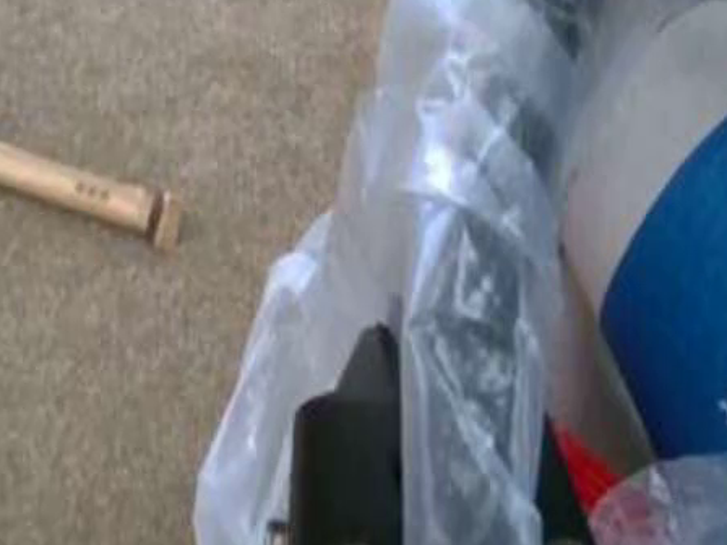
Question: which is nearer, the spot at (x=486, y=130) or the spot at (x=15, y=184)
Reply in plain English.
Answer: The spot at (x=486, y=130).

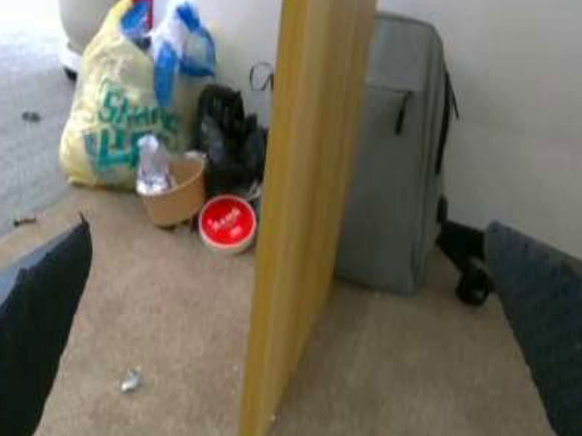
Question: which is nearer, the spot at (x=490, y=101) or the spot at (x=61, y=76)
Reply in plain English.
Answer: The spot at (x=490, y=101).

